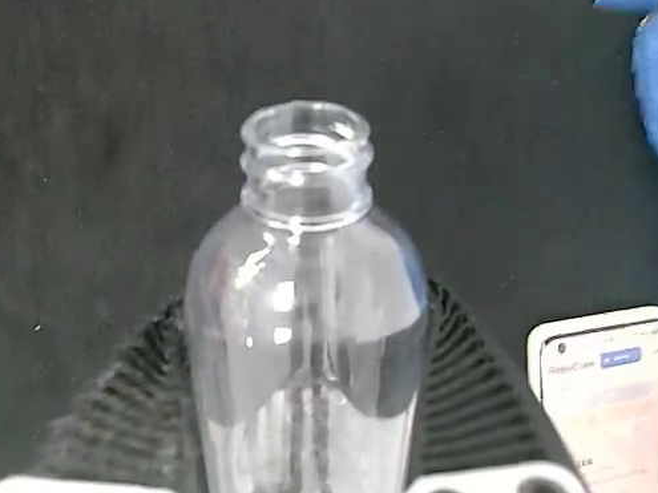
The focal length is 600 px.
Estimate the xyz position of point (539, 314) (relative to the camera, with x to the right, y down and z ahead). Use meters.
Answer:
(0.089, 0.029, 0.256)

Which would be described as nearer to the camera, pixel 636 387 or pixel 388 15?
pixel 388 15

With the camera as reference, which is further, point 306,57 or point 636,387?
point 636,387

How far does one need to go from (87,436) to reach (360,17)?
18.3cm

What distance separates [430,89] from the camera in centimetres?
23.4

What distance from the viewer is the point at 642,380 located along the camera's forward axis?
273mm

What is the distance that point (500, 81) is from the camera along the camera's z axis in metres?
0.24

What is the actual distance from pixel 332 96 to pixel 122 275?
0.329ft

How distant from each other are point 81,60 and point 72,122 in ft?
0.07

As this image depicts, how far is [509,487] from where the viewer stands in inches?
3.11

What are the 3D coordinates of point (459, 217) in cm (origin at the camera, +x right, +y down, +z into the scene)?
(5.3, -1.2, 24.3)

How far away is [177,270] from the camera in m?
0.22

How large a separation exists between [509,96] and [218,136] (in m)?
0.12

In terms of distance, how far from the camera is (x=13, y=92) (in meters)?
0.20

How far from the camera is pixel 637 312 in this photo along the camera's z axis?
0.27 meters

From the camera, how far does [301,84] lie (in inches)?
8.74
